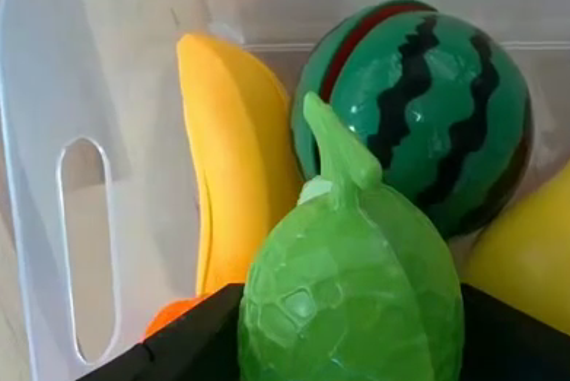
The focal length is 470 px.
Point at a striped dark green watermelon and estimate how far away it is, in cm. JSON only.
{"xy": [420, 83], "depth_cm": 10.4}
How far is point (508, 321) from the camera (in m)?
0.084
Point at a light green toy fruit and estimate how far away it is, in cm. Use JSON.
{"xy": [353, 324], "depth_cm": 7.7}
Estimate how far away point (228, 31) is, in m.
0.163
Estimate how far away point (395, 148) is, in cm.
10.6
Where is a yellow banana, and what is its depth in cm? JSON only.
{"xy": [236, 99], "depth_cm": 12.6}
